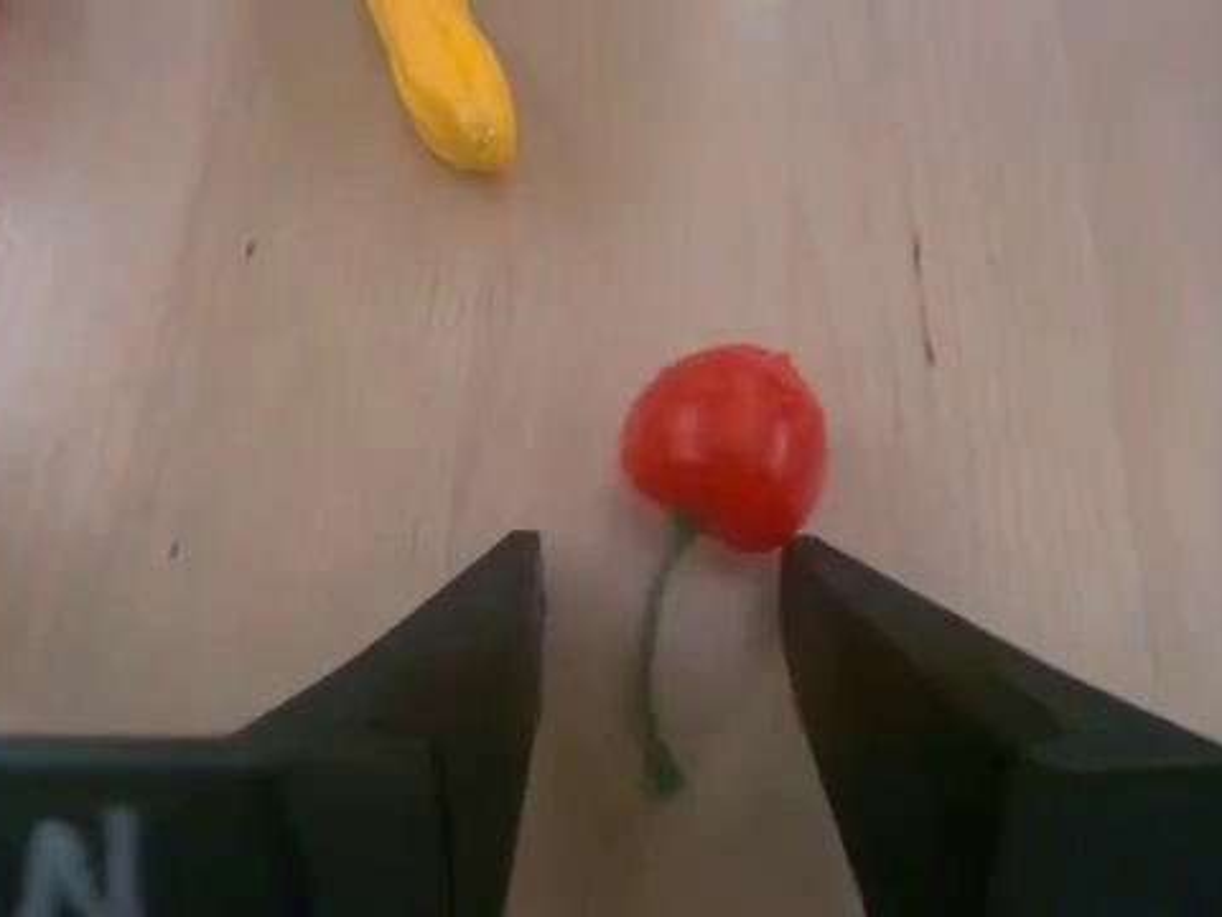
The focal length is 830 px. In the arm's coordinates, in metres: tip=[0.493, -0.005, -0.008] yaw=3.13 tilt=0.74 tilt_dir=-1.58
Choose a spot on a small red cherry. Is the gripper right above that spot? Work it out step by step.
Small red cherry: pixel (724, 447)
Going straight down, the gripper lands at: (654, 595)
Error right in the picture ≈ 0.007 m
Error up in the picture ≈ 0.013 m
Picture right, in the arm's axes = (cos(yaw), sin(yaw)) = (cos(3.13), sin(3.13)) = (-1.000, 0.012)
Picture up, in the arm's axes = (-sin(yaw), cos(yaw)) = (-0.012, -1.000)
Move = error right × picture right + error up × picture up = 0.007 × (-1.000, 0.012) + 0.013 × (-0.012, -1.000) = (-0.007, -0.013) m
Target = tip + move = (0.493, -0.005) + (-0.007, -0.013) = (0.486, -0.018) m
Length of the move = √((-0.007)² + (-0.013)²) = 0.015 m
Lined up (within 0.02 m)? 0.015 < 0.02, so yes
